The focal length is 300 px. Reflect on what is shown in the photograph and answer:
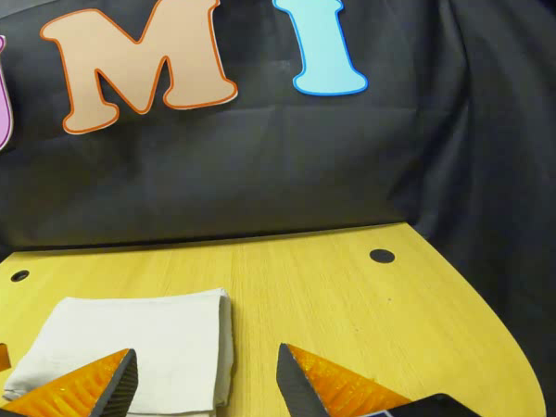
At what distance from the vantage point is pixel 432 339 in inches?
16.26

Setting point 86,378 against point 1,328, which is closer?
point 86,378

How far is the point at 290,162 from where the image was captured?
67.1cm

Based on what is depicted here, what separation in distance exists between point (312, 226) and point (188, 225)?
0.315 meters

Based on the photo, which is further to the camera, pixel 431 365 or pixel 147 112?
pixel 147 112

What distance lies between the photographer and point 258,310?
51.8 centimetres

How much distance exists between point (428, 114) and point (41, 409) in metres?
0.953

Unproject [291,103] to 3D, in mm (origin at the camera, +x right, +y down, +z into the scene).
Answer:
(40, -261, 623)

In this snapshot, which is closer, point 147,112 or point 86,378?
point 86,378

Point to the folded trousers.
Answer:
(155, 343)

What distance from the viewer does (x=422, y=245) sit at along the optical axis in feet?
2.342

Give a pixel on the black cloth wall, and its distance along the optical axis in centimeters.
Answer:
[257,167], 65.8 centimeters

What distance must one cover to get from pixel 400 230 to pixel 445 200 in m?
0.241

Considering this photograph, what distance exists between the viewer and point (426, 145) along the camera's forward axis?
77.6cm

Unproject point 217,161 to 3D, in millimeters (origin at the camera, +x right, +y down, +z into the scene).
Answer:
(-128, -116, 631)

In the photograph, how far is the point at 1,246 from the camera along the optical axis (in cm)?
62.5

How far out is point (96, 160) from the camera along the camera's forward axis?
0.573 meters

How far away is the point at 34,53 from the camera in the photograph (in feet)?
1.352

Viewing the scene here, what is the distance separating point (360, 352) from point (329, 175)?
0.453m
